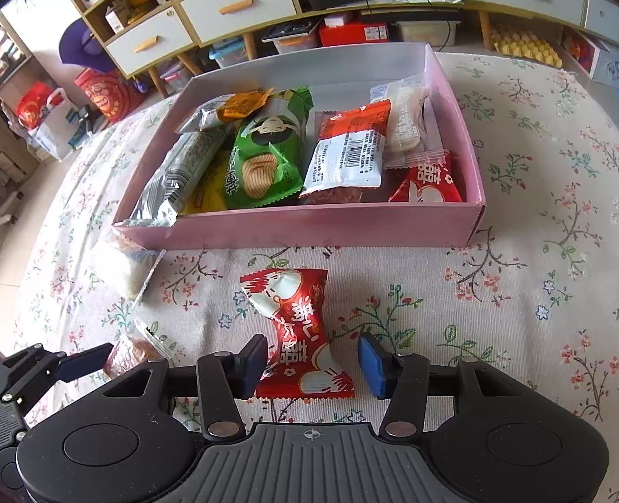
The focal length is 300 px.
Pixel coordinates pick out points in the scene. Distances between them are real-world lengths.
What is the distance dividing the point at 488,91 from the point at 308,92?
0.594ft

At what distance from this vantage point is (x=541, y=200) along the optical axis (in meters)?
0.17

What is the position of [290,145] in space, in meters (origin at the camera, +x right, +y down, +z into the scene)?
(-0.013, -0.070, 0.192)

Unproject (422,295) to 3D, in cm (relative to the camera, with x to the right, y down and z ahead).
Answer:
(6.6, 2.5, 16.7)

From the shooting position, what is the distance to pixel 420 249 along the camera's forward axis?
18.1cm

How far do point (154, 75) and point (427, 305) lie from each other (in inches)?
53.69

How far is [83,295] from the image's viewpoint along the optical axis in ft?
0.79

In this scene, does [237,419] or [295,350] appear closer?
[237,419]

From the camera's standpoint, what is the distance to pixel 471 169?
15.1 cm

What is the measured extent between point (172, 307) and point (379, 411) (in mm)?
156

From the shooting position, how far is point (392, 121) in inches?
6.85

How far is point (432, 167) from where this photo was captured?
16.6 cm

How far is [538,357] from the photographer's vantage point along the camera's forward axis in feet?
0.42

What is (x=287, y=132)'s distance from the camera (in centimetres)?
19.5

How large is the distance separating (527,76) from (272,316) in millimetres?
368

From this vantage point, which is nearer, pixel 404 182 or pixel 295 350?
pixel 295 350

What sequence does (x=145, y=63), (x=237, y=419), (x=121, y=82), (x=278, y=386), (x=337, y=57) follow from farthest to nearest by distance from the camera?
(x=121, y=82) > (x=145, y=63) > (x=337, y=57) > (x=278, y=386) > (x=237, y=419)
